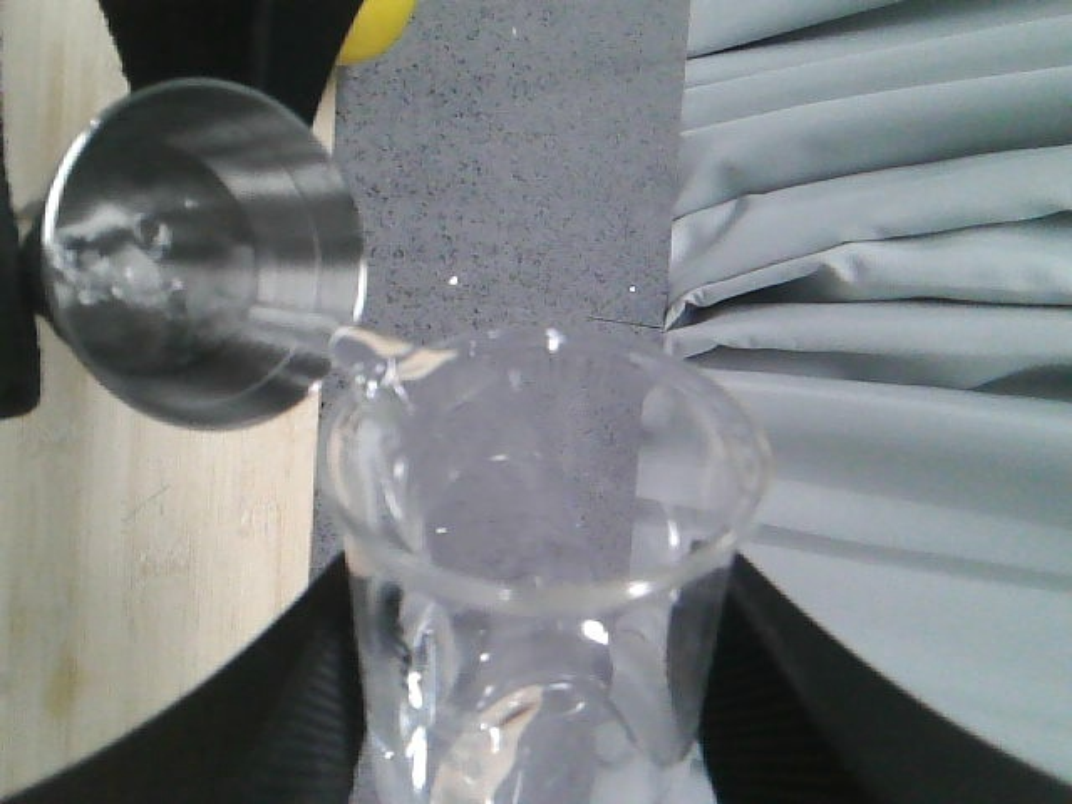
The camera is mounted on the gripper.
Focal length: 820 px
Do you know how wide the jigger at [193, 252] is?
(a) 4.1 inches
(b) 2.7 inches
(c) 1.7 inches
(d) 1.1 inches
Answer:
(c) 1.7 inches
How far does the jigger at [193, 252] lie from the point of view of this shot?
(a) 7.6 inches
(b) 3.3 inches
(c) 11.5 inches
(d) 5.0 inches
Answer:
(d) 5.0 inches
